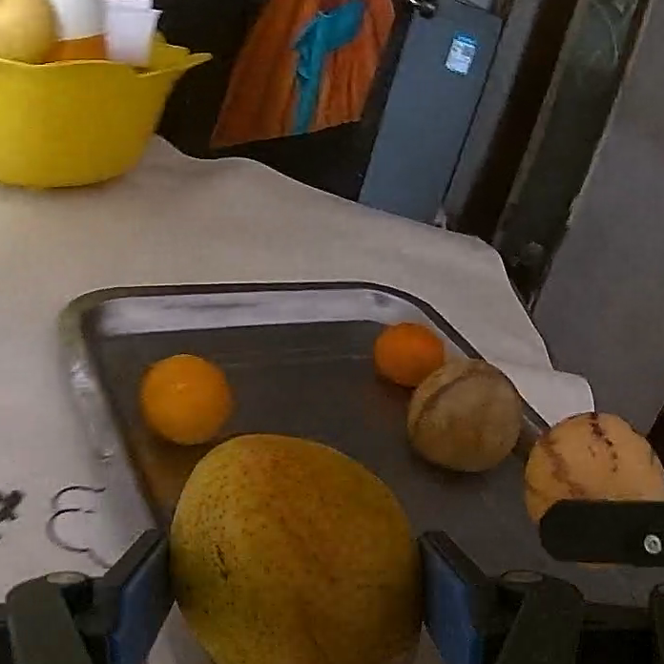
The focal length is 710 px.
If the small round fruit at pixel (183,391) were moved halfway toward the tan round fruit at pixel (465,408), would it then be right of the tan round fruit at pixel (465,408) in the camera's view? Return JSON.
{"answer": "no"}
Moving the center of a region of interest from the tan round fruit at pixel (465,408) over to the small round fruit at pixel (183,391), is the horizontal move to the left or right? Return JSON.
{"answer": "left"}
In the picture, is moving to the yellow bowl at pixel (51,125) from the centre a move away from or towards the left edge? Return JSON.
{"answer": "towards"}
